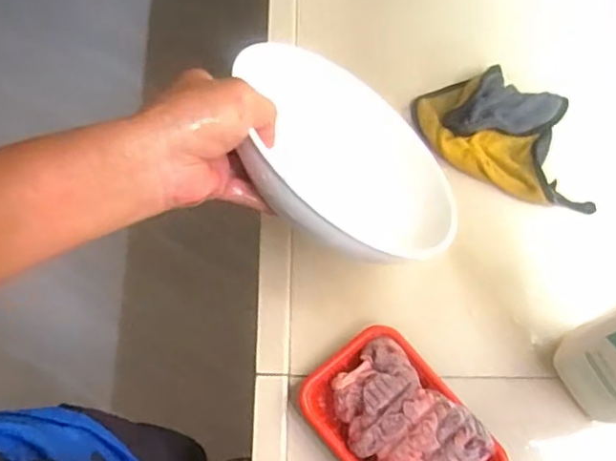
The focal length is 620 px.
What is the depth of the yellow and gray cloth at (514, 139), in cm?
62.1
